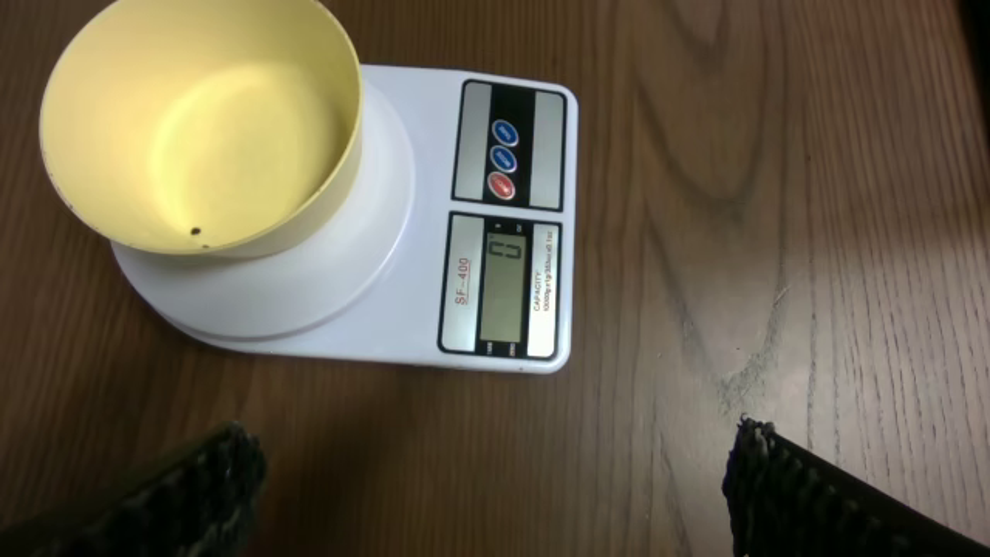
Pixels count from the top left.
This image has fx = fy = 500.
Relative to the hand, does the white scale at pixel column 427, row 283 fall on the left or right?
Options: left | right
left
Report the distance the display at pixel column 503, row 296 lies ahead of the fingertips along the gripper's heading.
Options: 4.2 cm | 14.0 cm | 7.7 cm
14.0 cm
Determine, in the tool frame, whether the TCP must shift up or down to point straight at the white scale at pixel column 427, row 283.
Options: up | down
down
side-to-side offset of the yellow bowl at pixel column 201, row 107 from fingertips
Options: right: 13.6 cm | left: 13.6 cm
left: 13.6 cm
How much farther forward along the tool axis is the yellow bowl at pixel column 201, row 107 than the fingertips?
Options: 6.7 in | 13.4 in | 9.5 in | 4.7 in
6.7 in
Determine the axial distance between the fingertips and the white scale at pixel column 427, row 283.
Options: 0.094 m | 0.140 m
0.140 m
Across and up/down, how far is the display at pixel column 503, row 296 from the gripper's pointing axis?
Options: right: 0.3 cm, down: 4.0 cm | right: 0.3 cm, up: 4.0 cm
right: 0.3 cm, down: 4.0 cm
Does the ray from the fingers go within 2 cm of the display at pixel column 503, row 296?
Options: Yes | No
No
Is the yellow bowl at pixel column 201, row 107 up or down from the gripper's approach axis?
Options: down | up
up
